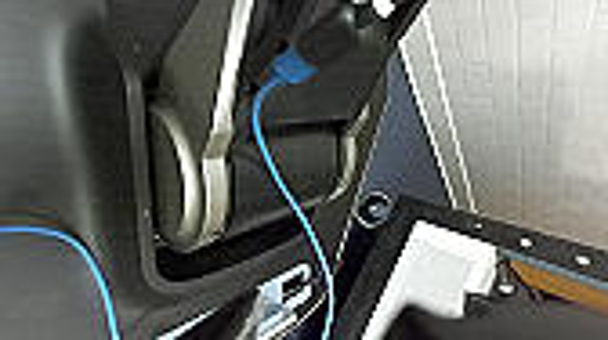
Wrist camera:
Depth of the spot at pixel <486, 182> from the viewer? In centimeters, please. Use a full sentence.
The spot at pixel <486, 182> appears at a camera distance of 165 cm.

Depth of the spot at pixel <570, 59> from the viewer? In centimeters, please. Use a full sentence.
The spot at pixel <570, 59> appears at a camera distance of 89 cm.

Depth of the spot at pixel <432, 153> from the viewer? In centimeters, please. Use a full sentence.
The spot at pixel <432, 153> appears at a camera distance of 164 cm.

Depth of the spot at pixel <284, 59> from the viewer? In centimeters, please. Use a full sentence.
The spot at pixel <284, 59> appears at a camera distance of 15 cm.

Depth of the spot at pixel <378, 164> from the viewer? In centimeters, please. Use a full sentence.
The spot at pixel <378, 164> appears at a camera distance of 130 cm.

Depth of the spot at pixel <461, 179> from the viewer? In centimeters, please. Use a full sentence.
The spot at pixel <461, 179> appears at a camera distance of 173 cm.

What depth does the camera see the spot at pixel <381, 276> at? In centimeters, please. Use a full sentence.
From the viewpoint of this photo, the spot at pixel <381, 276> is 103 cm away.

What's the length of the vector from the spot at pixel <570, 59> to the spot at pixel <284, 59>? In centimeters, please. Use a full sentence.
From the spot at pixel <570, 59> to the spot at pixel <284, 59> it is 109 cm.

